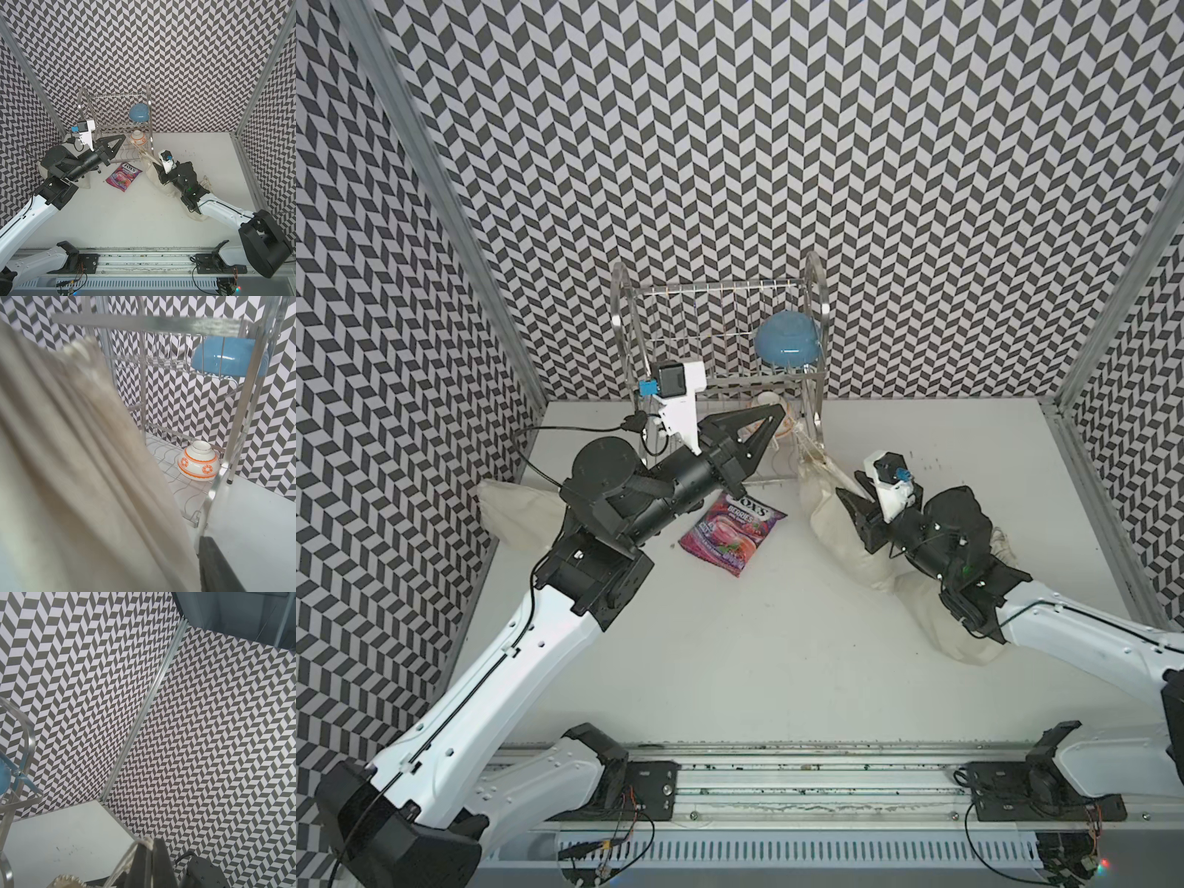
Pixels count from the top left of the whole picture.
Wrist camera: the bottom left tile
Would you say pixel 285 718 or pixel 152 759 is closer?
pixel 285 718

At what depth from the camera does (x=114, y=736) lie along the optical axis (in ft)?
2.604

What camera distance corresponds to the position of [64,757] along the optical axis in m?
0.612

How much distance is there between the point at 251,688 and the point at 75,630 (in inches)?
25.43

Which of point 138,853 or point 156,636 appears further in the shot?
point 156,636

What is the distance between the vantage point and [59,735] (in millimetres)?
555

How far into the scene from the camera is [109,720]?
0.722 m

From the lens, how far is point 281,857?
0.610m

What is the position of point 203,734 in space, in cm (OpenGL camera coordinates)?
(23.8, 1.9, -74.0)

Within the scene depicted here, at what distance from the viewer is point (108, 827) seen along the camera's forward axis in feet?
2.541

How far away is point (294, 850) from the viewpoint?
598 millimetres

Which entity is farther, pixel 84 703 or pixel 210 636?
pixel 210 636

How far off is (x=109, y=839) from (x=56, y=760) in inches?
15.70

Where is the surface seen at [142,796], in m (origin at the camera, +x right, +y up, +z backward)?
(-0.029, -0.273, -0.840)

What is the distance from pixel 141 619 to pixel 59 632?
312 mm

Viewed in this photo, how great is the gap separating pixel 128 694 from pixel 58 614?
0.379 metres

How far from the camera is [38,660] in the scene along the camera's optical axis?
0.414m
